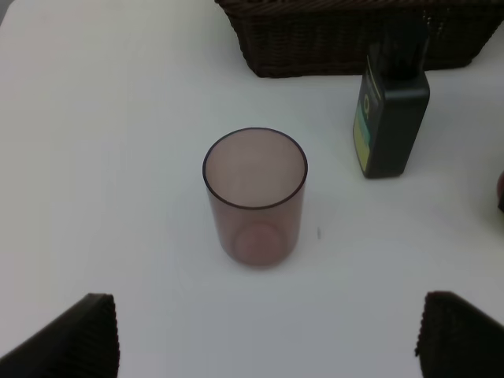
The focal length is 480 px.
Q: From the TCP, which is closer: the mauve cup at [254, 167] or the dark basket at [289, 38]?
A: When the mauve cup at [254, 167] and the dark basket at [289, 38] are compared by distance to the fingertips, the closer is the mauve cup.
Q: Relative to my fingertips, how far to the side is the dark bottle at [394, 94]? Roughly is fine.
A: To be in line with the dark bottle at [394, 94], the fingertips should slide 10 cm to the right.
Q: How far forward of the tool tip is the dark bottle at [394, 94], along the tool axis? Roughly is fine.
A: The forward distance from the fingertips along the gripper's pointing direction to the dark bottle at [394, 94] is 25 cm.
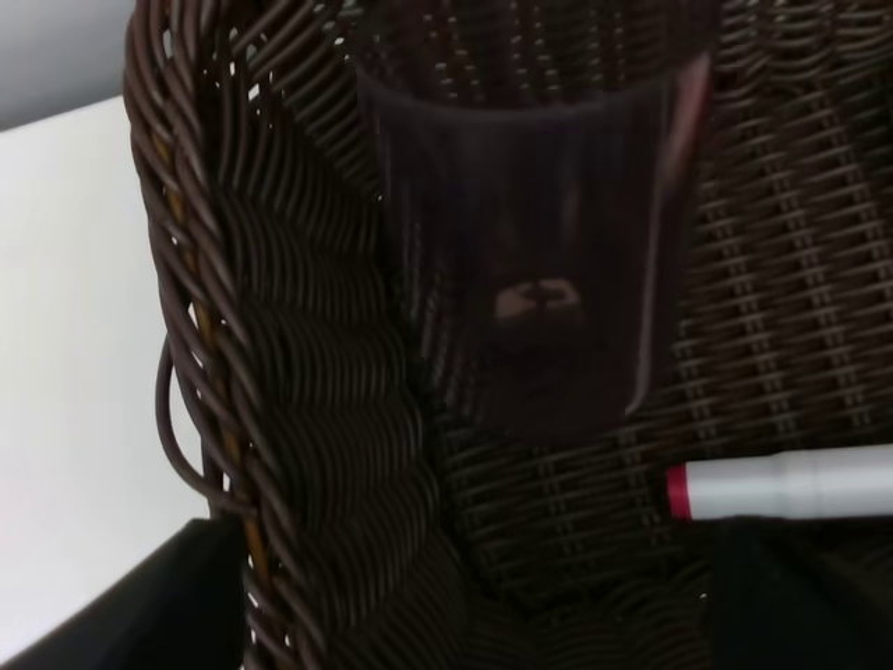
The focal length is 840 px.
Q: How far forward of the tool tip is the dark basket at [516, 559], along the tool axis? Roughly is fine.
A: The forward distance from the fingertips along the gripper's pointing direction to the dark basket at [516, 559] is 9 cm.
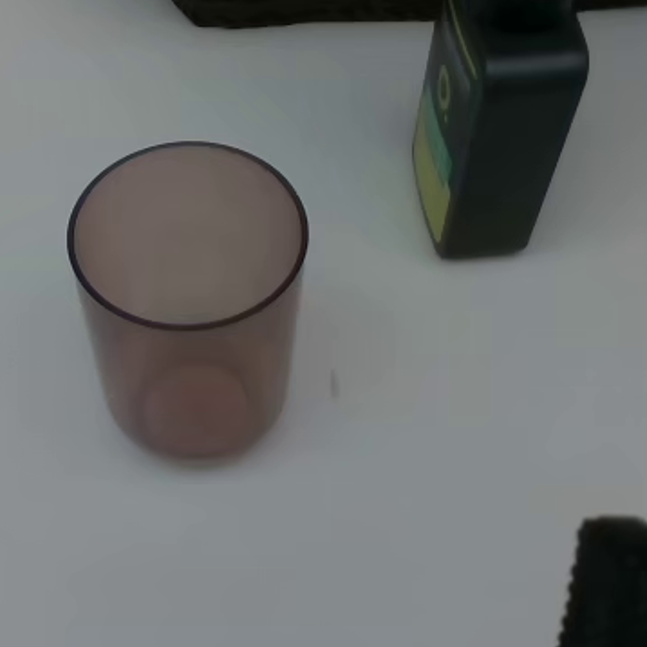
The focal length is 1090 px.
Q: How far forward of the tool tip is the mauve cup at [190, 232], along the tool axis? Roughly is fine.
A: The forward distance from the fingertips along the gripper's pointing direction to the mauve cup at [190, 232] is 23 cm.
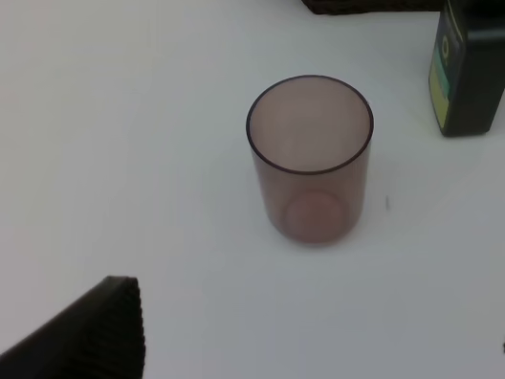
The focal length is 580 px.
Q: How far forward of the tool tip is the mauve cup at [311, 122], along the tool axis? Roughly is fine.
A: The forward distance from the fingertips along the gripper's pointing direction to the mauve cup at [311, 122] is 24 cm.
